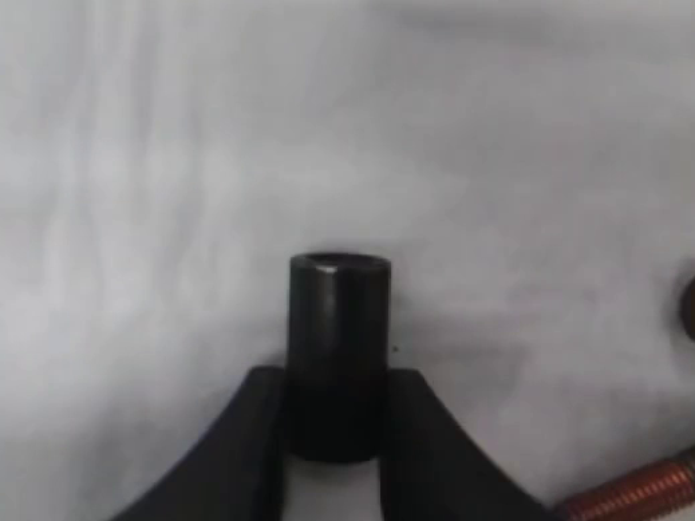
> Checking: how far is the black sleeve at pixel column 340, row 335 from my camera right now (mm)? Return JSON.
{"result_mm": 113}
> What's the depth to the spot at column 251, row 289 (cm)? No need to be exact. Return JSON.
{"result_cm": 12}
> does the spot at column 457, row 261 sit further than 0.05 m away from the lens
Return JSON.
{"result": true}
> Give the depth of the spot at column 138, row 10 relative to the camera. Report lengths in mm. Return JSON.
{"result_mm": 114}
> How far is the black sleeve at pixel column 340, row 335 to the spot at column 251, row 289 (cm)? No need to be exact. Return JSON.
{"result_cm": 2}
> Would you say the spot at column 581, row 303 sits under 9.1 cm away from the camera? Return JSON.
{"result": false}
